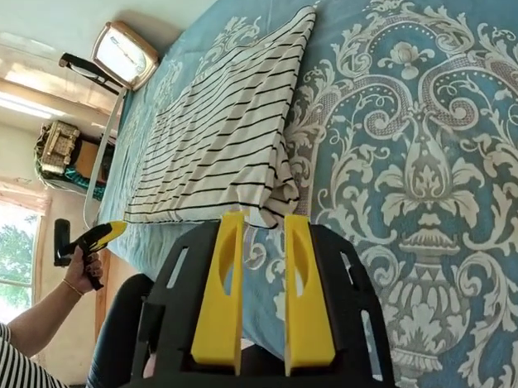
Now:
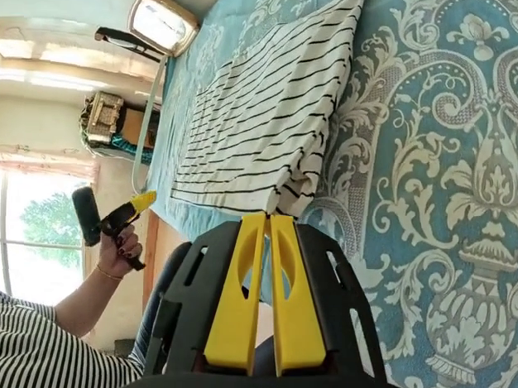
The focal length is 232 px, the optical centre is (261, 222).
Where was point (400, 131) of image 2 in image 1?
[336, 147]
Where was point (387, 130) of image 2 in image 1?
[325, 147]
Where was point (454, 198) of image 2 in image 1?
[388, 198]
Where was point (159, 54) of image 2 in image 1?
[118, 86]
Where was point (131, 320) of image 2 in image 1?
[79, 365]
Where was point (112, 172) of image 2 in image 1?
[63, 206]
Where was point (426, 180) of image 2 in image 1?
[361, 186]
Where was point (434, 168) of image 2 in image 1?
[368, 174]
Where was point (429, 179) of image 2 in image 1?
[364, 185]
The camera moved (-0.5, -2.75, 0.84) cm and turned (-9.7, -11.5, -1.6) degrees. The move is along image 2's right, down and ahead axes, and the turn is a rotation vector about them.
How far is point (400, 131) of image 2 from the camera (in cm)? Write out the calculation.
In image 1: (336, 147)
Lens distortion: too large to triangulate
Estimated depth ≈ 18.7 cm
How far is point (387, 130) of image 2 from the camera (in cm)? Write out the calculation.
In image 1: (325, 147)
Lens distortion: too large to triangulate
Estimated depth ≈ 19.8 cm
